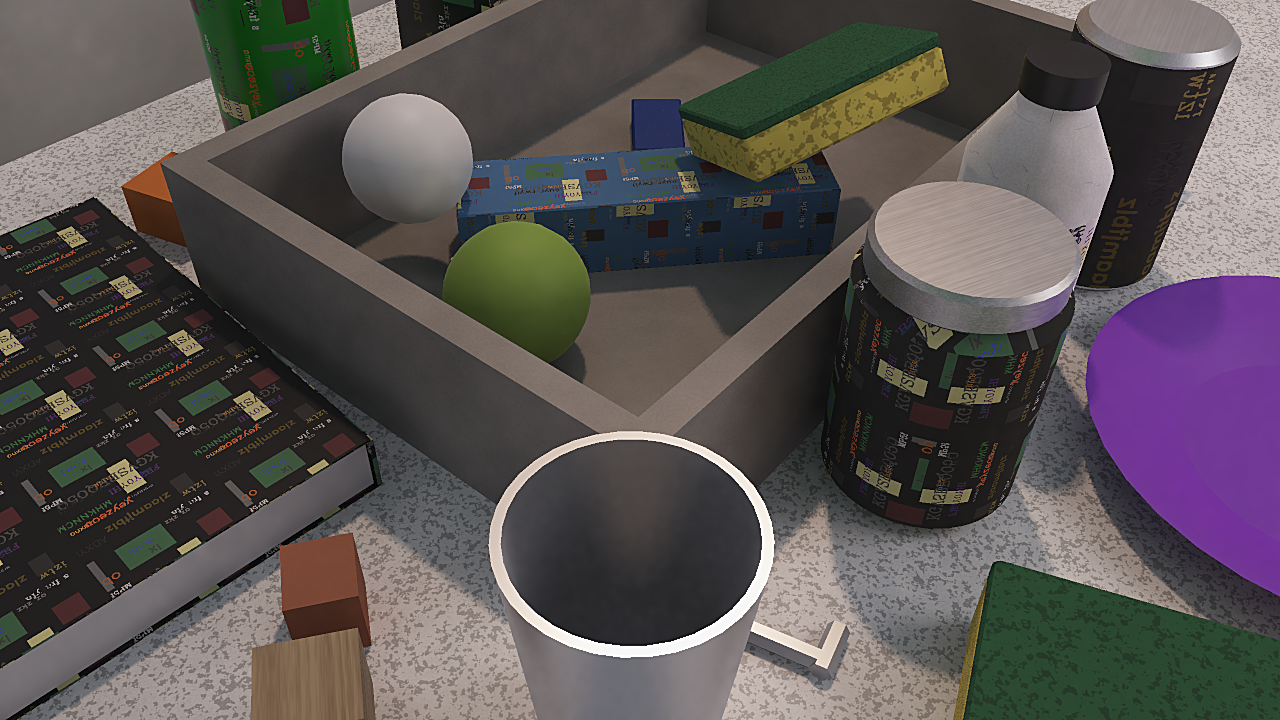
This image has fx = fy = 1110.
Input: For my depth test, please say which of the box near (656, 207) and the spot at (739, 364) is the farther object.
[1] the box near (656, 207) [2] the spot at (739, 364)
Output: [1] the box near (656, 207)
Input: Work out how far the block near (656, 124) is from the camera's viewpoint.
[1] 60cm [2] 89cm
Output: [1] 60cm
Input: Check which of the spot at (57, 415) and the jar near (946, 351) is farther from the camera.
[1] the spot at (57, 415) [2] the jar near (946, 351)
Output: [1] the spot at (57, 415)
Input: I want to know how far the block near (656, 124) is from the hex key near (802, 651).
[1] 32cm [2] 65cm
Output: [1] 32cm
